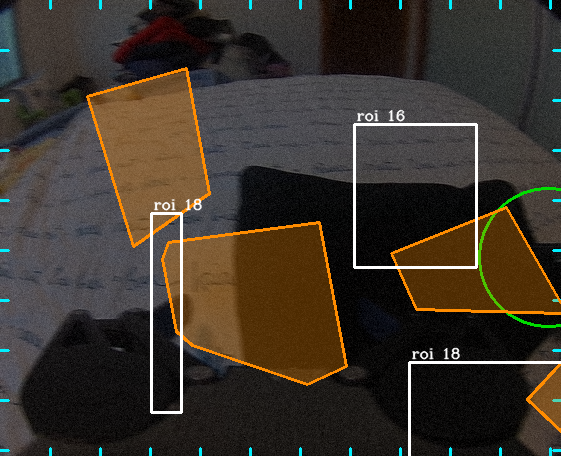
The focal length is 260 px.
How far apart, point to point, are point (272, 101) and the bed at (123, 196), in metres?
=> 0.331
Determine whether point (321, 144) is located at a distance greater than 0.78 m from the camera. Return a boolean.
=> False
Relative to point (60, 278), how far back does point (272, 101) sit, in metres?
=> 0.270
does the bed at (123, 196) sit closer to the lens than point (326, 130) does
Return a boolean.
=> True
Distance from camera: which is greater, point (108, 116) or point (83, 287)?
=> point (108, 116)
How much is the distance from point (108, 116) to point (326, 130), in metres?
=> 0.565
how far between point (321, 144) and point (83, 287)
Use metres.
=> 0.306
